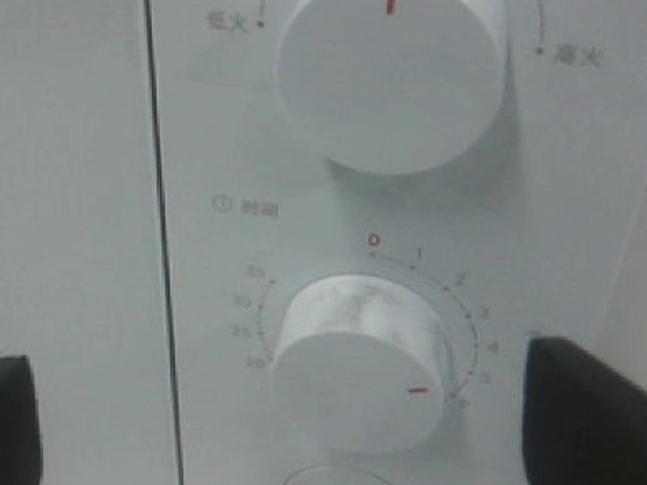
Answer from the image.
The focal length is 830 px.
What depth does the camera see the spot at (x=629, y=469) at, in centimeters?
Estimated at 9.6 centimeters.
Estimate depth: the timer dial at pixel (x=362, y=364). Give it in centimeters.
Roughly 16.9 centimeters from the viewpoint.
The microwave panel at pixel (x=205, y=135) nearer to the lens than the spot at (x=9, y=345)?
Yes
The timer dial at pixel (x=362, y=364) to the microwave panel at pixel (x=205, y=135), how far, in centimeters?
It's about 5.5 centimeters.
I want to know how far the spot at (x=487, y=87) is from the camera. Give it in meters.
It's 0.128 meters away.
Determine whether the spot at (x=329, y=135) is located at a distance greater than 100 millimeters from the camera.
Yes
